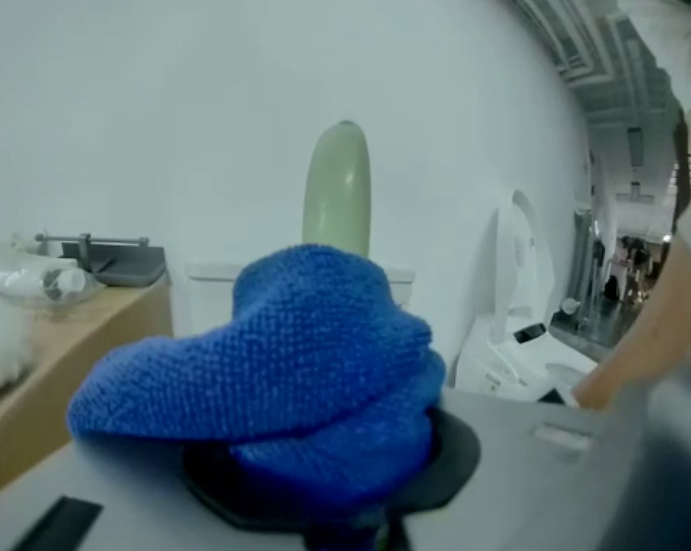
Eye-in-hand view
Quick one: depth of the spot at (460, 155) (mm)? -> 643 mm.
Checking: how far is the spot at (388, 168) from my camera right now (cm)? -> 54.6 cm.
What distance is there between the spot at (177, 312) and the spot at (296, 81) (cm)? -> 62.5 cm.
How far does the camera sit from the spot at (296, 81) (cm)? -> 40.1 cm.
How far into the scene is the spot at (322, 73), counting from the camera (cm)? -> 41.8 cm.
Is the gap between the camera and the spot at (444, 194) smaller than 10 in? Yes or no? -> No.
